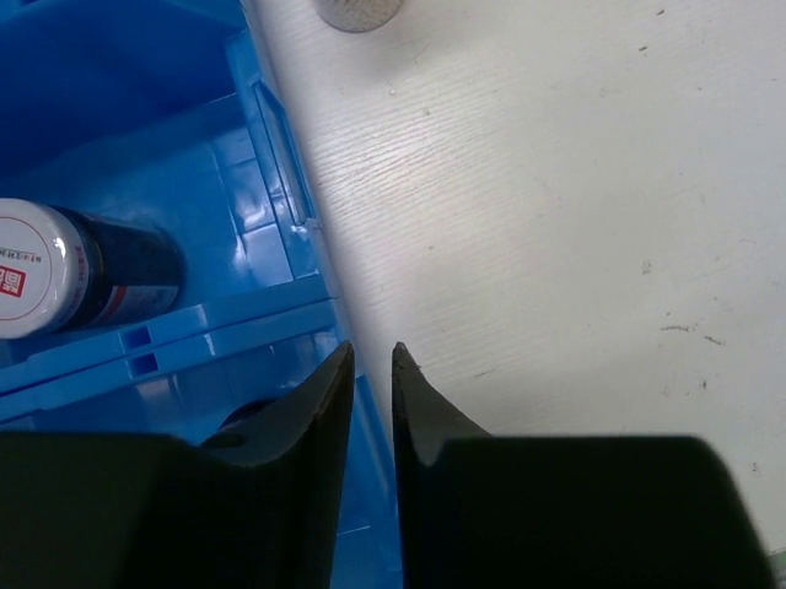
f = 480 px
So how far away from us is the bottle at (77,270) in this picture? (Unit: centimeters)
20.6
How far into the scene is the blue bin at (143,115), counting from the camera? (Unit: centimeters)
28.2
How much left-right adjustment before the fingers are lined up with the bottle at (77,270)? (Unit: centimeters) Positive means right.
-13.1
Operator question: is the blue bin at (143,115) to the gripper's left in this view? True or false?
true
